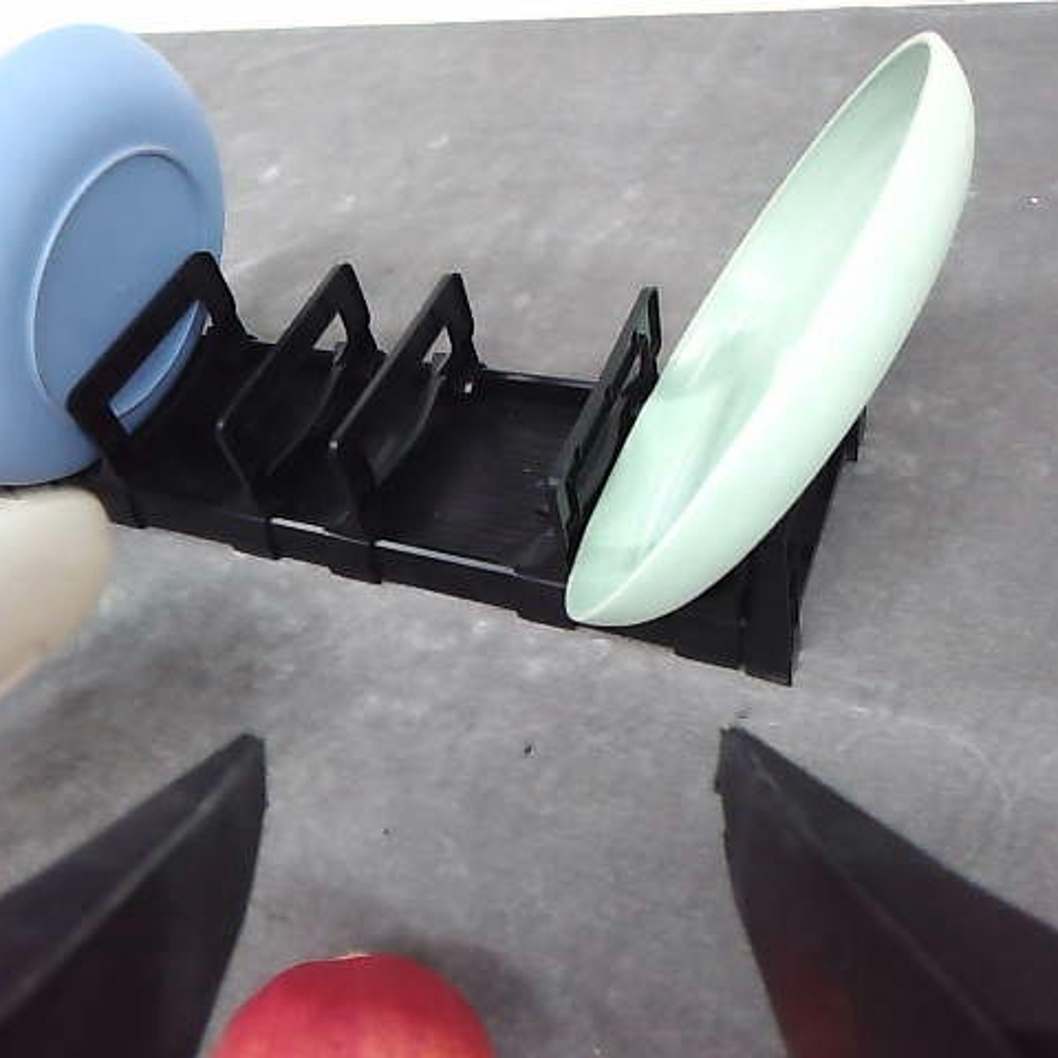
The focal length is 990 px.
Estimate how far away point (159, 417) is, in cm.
47.2
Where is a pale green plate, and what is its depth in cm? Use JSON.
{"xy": [741, 353], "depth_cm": 37.1}
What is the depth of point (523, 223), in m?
0.560
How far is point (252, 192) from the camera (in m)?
0.656
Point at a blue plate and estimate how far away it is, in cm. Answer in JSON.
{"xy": [65, 188], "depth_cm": 35.7}
